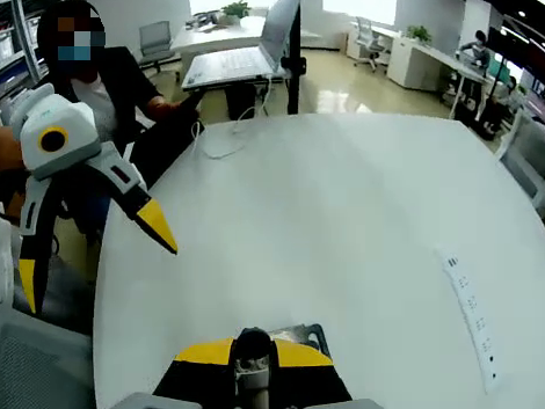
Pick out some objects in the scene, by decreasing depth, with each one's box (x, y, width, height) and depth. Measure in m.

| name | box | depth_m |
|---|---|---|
| white cabinet | [346, 25, 15, 35] | 3.182 |
| gray mesh chair | [355, 17, 32, 55] | 2.754 |
| white cabinet | [387, 38, 55, 52] | 2.370 |
| white desk | [387, 37, 98, 81] | 2.343 |
| gray mesh chair | [139, 21, 36, 52] | 2.337 |

